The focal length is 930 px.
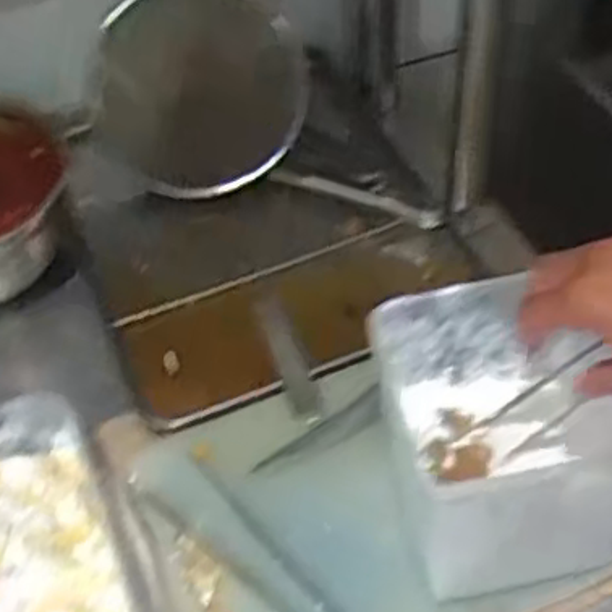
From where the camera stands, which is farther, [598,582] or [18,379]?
[18,379]

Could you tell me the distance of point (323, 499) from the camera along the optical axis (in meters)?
0.634

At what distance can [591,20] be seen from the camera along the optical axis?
95.8 cm

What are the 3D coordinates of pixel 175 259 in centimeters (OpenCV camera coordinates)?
(-11.9, -4.2, 85.4)

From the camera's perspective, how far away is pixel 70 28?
2.883 feet

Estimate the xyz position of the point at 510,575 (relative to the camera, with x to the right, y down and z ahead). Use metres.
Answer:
(0.130, 0.171, 0.582)

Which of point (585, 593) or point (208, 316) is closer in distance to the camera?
point (585, 593)

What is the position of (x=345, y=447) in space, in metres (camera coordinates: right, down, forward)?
(0.028, 0.099, 0.650)

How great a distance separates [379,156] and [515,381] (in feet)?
1.031

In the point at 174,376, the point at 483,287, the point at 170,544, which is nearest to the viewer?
the point at 483,287

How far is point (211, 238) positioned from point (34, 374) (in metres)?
0.195

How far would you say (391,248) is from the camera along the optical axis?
0.800 metres

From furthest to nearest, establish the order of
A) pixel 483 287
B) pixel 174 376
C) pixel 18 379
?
pixel 18 379, pixel 174 376, pixel 483 287

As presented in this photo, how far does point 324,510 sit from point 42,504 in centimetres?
19.2

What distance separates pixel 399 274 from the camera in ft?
2.552

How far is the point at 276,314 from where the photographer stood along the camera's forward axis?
2.332 ft

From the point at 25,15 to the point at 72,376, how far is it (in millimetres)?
328

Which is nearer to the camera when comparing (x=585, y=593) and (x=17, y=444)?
(x=585, y=593)

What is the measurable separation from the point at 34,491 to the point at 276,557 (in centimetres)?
17.2

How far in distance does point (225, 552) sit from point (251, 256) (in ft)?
1.009

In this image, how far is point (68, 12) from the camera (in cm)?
87.4

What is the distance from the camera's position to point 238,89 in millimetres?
843

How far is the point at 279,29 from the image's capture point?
86.1 centimetres
